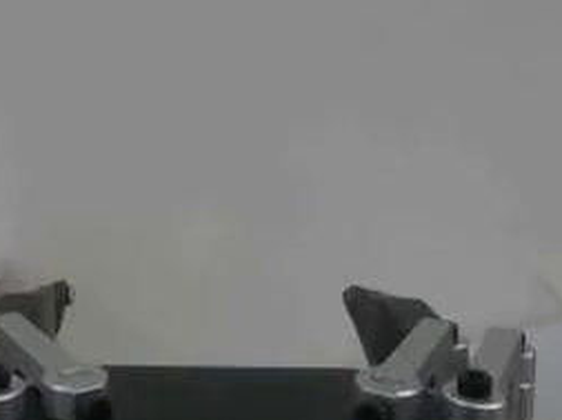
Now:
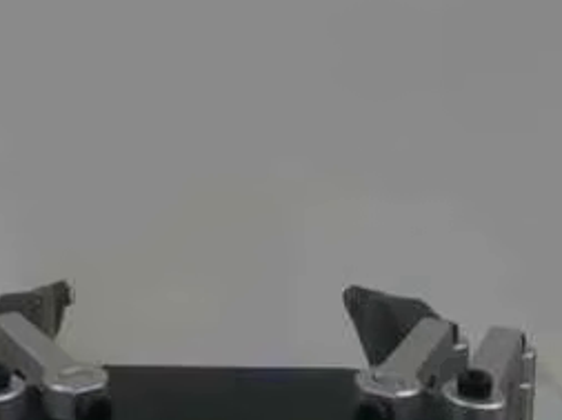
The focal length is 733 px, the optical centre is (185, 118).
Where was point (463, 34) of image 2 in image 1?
out of view
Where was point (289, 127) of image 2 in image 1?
[293, 69]
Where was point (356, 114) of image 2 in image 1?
[361, 55]
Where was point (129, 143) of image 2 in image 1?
[131, 86]
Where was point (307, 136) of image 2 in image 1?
[311, 78]
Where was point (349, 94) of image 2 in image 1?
[354, 35]
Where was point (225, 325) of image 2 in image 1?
[227, 269]
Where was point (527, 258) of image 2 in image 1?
[532, 201]
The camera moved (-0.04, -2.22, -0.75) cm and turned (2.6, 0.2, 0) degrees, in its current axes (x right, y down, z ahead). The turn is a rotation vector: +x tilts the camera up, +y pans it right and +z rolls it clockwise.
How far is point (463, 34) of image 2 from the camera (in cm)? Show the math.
Match in image 1: out of view, so can't triangulate
Depth by eye ≈ 63.7 cm
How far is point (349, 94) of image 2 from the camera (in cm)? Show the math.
Match in image 1: (354, 35)
Lens distortion: small
Corrected for the turn = (354, 35) rotated by (-2.6, -0.2, 0) degrees = (351, 69)
Parallax in y = 69 - 94 = -25 px
Pixels from centre = 69 - 118 = -49 px
Depth = (focal length × move down - pixels from centre × move ahead) / parallax = (733 × (-2.22) - (-49) × (-0.75)) / (-25) = (-1627.26 - 36.75) / (-25) = -1664.01 / (-25) = 66.6 cm
